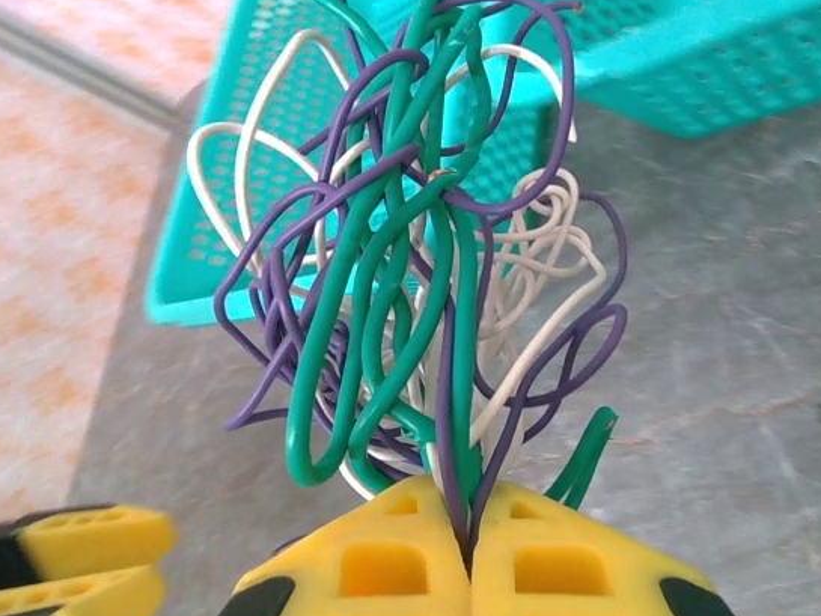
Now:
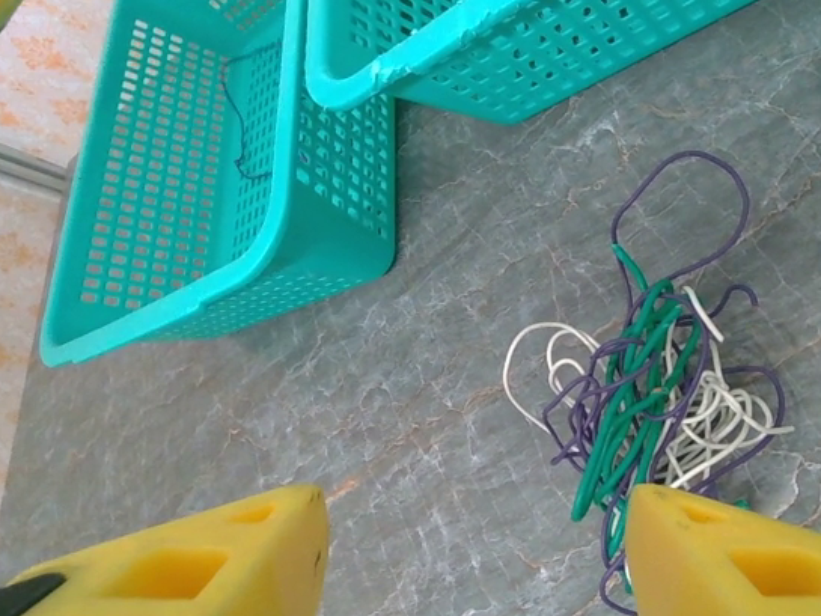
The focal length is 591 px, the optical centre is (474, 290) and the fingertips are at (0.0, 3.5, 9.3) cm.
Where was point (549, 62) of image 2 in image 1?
[766, 76]
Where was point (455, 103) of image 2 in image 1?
[636, 108]
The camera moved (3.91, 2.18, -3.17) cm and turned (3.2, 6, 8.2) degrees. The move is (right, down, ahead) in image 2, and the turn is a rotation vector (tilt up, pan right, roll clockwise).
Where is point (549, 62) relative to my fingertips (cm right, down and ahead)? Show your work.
Match in image 1: (766, 76)
Lens distortion: small
Without the rotation = (766, 76) rotated by (-3.2, -6, -8.2) degrees = (659, 88)
Shift in x = 659 − 549 = 110 px
Pixels from centre = 659 − 474 = 185 px
Depth = (focal length × move right − pixels from centre × move ahead) ÷ shift = (591 × 3.91 − 185 × (-3.17)) ÷ 110 = (2310.81 − (-586.45)) ÷ 110 = 2897.26 ÷ 110 = 26.3 cm
Right of the camera = (x − centre x) × depth ÷ focal length = (549 − 474) × 26.3 ÷ 591 = 3.3 cm
Down from the camera = (y − centre y) × depth ÷ focal length = (62 − 290) × 26.3 ÷ 591 = -10.1 cm
From the fingertips = (right, down, depth) − fingertips = (3.3, -10.1, 26.3) − (0.0, 3.5, 9.3) = (3.3, -13.6, 17.0) cm
Between the fingers? no
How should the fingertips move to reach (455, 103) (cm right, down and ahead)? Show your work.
Match in image 1: (636, 108)
Lens distortion: small
Without the rotation = (636, 108) rotated by (-3.2, -6, -8.2) degrees = (545, 131)
Shift in x = 545 − 455 = 90 px
Pixels from centre = 545 − 474 = 71 px
Depth = (focal length × move right − pixels from centre × move ahead) ÷ shift = (591 × 3.91 − 71 × (-3.17)) ÷ 90 = (2310.81 − (-225.07)) ÷ 90 = 2535.88 ÷ 90 = 28.2 cm
Right of the camera = (x − centre x) × depth ÷ focal length = (455 − 474) × 28.2 ÷ 591 = -0.9 cm
Down from the camera = (y − centre y) × depth ÷ focal length = (103 − 290) × 28.2 ÷ 591 = -8.9 cm
From the fingertips = (right, down, depth) − fingertips = (-0.9, -8.9, 28.2) − (0.0, 3.5, 9.3) = (-0.9, -12.4, 18.9) cm
Between the fingers? no
